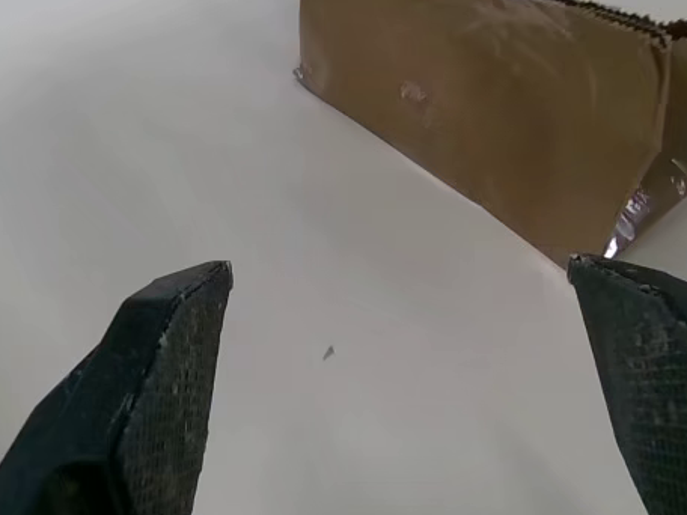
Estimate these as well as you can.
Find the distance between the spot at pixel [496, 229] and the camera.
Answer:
Looks like 28.0 cm.
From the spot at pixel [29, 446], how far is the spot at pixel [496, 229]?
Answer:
Just about 24.5 cm.
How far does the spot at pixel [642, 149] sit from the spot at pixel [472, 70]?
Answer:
7.5 cm or so.
